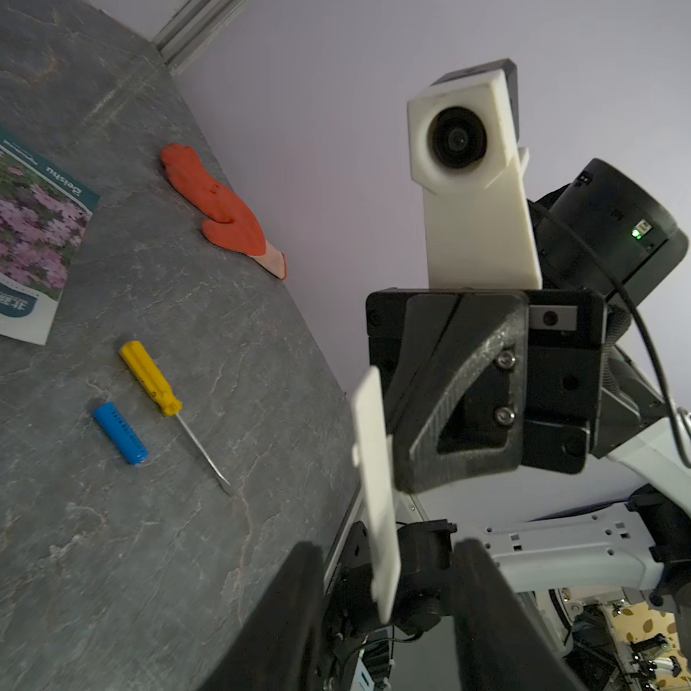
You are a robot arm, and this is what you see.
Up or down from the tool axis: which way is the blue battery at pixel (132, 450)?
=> down
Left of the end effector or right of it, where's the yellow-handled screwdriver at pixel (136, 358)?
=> left
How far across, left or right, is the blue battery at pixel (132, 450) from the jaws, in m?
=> left 0.190 metres
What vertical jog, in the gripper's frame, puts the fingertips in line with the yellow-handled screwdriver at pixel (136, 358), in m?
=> down 0.073 metres
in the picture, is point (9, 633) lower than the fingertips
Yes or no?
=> yes
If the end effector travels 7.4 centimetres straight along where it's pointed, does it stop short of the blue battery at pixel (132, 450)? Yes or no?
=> yes
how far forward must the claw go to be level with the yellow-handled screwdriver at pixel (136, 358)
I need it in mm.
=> 224 millimetres
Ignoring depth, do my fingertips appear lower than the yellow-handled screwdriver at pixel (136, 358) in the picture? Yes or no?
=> yes
